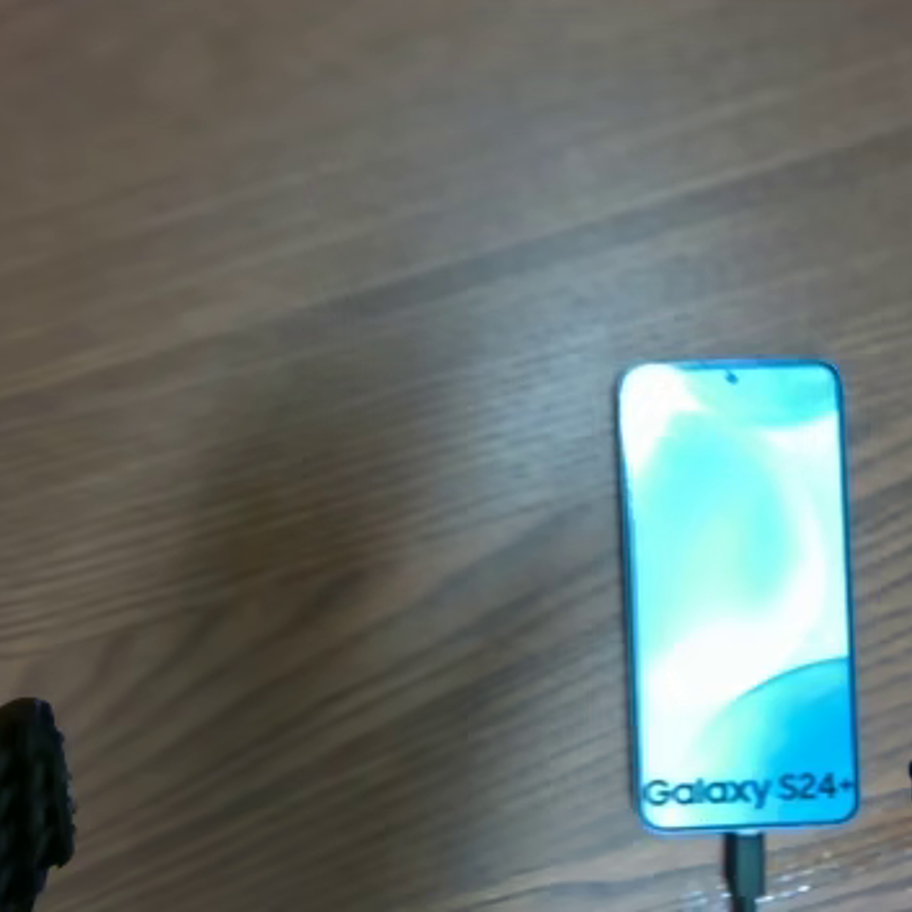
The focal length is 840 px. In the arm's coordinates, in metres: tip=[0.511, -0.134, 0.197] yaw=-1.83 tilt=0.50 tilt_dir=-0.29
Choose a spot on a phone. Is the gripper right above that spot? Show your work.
Phone: pixel (729, 422)
Where the gripper would land: (456, 569)
Offset right in the picture ~ 0.091 m
Offset up in the picture ~ 0.051 m
Picture right, in the arm's axes = (cos(yaw), sin(yaw)) = (cos(-1.83), sin(-1.83)) = (-0.256, -0.967)
Picture up, in the arm's axes = (-sin(yaw), cos(yaw)) = (0.967, -0.256)
Move = offset right * picture right + offset up * picture up = 0.091 * (-0.256, -0.967) + 0.051 * (0.967, -0.256) = (0.026, -0.101) m
Target = tip + move = (0.511, -0.134) + (0.026, -0.101) = (0.537, -0.235) m
Length of the move = sqrt(0.026**2 + (-0.101)**2) = 0.104 m
Lined up (within 0.02 m)? 0.104 >= 0.02, so no
